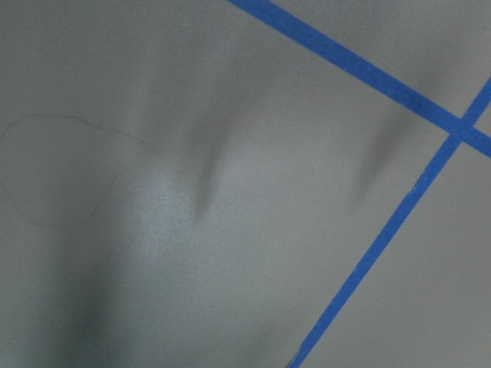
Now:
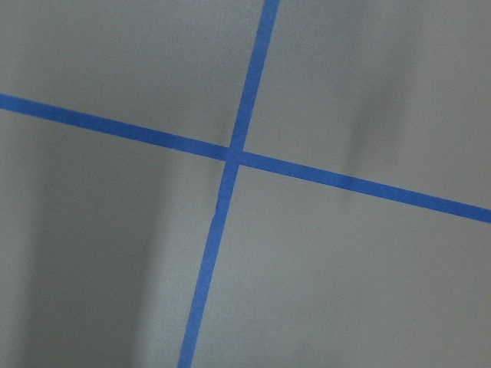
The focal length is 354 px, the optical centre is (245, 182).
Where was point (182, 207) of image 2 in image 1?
[382, 173]
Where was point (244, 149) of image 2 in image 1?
[475, 126]
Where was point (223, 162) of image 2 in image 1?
[447, 134]
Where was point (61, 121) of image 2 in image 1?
[286, 32]
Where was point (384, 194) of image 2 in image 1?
out of view
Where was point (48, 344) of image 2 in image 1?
[184, 286]
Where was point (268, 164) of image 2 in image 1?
out of view
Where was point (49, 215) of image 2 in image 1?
[232, 147]
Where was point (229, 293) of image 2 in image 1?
[390, 272]
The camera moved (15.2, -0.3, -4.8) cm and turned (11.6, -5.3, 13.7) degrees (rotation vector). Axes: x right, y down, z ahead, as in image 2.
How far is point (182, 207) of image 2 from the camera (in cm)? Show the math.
Same point in image 1: (382, 173)
Lens distortion: small
Corrected for the turn = (382, 173) rotated by (-11.6, 5.3, -13.7) degrees = (424, 208)
Shift in x = 424 - 182 = 242 px
Pixels from centre = 424 - 245 = 179 px
Depth = (focal length × move right - pixels from centre × move ahead) / shift = (354 × 15.2 - 179 × (-4.8)) / 242 = (5380.8 - (-859.2)) / 242 = 6240 / 242 = 25.8 cm
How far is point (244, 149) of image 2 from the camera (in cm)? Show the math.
Same point in image 1: (475, 126)
Lens distortion: small
Corrected for the turn = (475, 126) rotated by (-11.6, 5.3, -13.7) degrees = (505, 138)
Shift in x = 505 - 244 = 261 px
Pixels from centre = 505 - 245 = 260 px
Depth = (focal length × move right - pixels from centre × move ahead) / shift = (354 × 15.2 - 260 × (-4.8)) / 261 = (5380.8 - (-1248)) / 261 = 6628.8 / 261 = 25.4 cm
